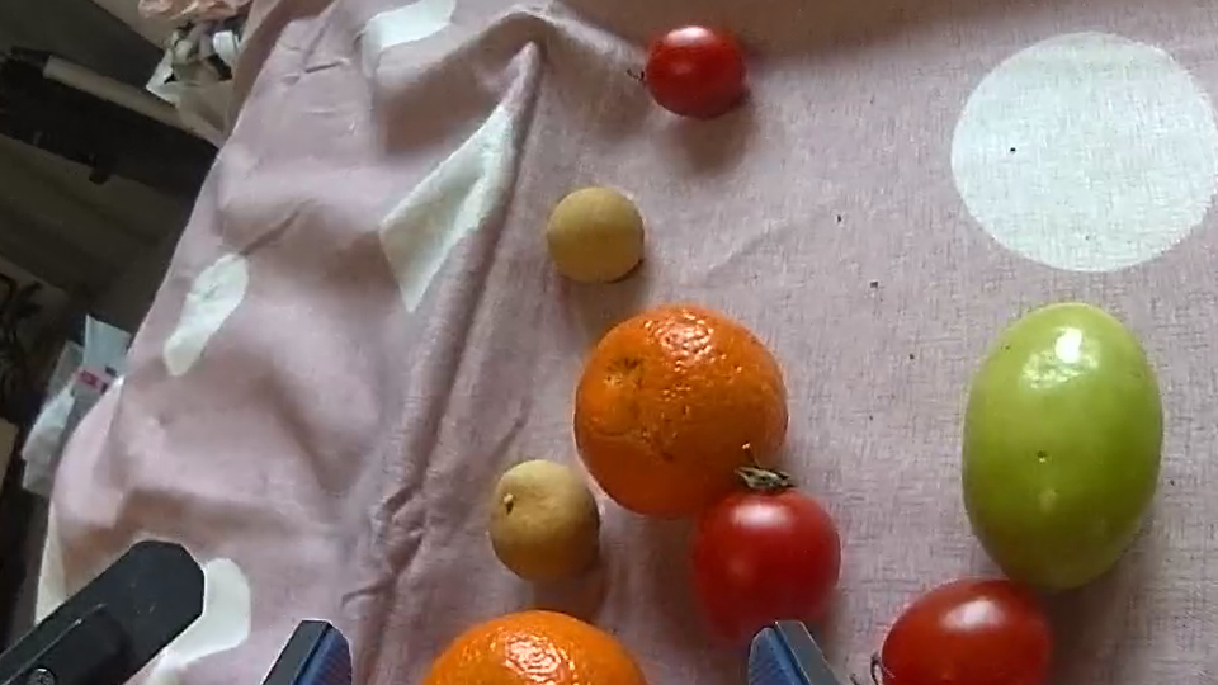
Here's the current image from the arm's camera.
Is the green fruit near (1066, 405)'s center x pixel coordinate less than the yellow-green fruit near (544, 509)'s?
no
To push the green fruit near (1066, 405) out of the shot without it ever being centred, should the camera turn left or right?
left
